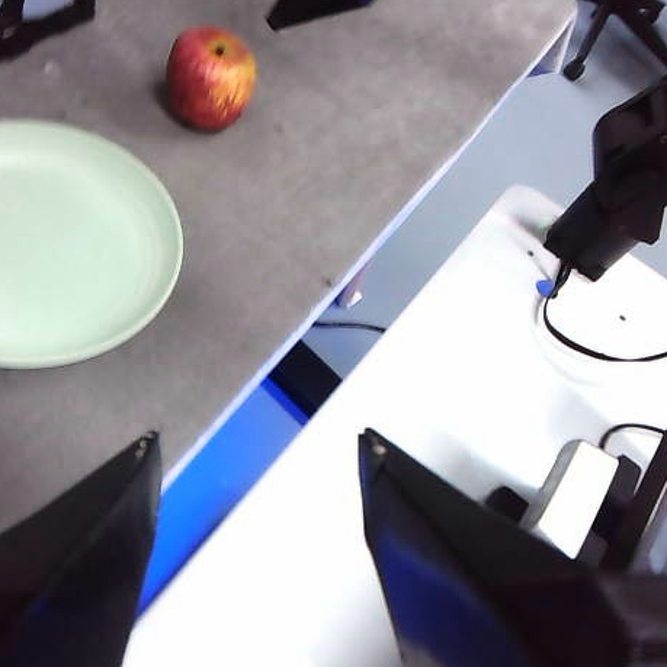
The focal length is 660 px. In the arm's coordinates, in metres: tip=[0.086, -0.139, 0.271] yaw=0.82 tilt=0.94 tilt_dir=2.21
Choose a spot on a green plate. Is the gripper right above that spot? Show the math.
Green plate: at (22, 241)
Where the gripper would land: (144, 630)
Gap right in the image ≈ -0.105 m
Gap up in the image ≈ 0.239 m
Image right, in the arm's axes = (cos(yaw), sin(yaw)) = (cos(0.82), sin(0.82)) = (0.682, 0.731)
Image up, in the arm's axes = (-sin(yaw), cos(yaw)) = (-0.731, 0.682)
Move = gap right · image right + gap up · image up = -0.105 · (0.682, 0.731) + 0.239 · (-0.731, 0.682) = (-0.246, 0.086) m
New position = tip + move = (0.086, -0.139) + (-0.246, 0.086) = (-0.160, -0.053) m
Length of the move = √((-0.246)² + 0.086²) = 0.261 m
Lined up (within 0.02 m)? 0.261 ≥ 0.02, so no
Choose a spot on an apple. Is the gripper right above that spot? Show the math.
Apple: at (209, 67)
Where the gripper would land: (144, 630)
Gap right in the image ≈ 0.011 m
Gap up in the image ≈ 0.392 m
Image right, in the arm's axes = (cos(yaw), sin(yaw)) = (cos(0.82), sin(0.82)) = (0.682, 0.731)
Image up, in the arm's axes = (-sin(yaw), cos(yaw)) = (-0.731, 0.682)
Move = gap right · image right + gap up · image up = 0.011 · (0.682, 0.731) + 0.392 · (-0.731, 0.682) = (-0.279, 0.275) m
New position = tip + move = (0.086, -0.139) + (-0.279, 0.275) = (-0.193, 0.136) m
Length of the move = √((-0.279)² + 0.275²) = 0.392 m
Lined up (within 0.02 m)? 0.392 ≥ 0.02, so no
